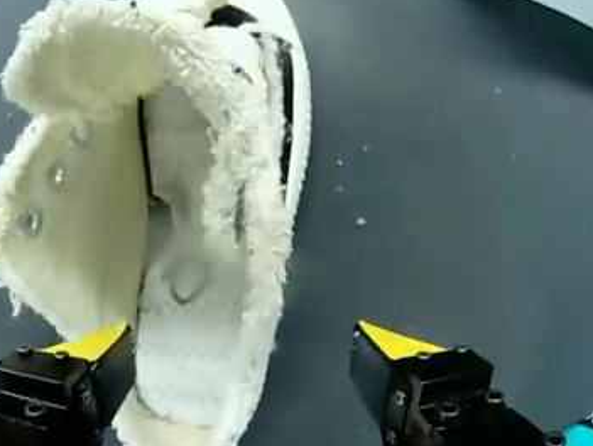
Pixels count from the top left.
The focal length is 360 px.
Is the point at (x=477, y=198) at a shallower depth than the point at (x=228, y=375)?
no
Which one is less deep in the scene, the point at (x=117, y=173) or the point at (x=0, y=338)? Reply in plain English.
Of the point at (x=117, y=173) and the point at (x=0, y=338), the lower depth value goes to the point at (x=117, y=173).
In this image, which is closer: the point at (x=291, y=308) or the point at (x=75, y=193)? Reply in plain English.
Between the point at (x=291, y=308) and the point at (x=75, y=193), the one closer to the camera is the point at (x=75, y=193).
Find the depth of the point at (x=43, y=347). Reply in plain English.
Along the camera's viewing axis, the point at (x=43, y=347) is 17 centimetres out.
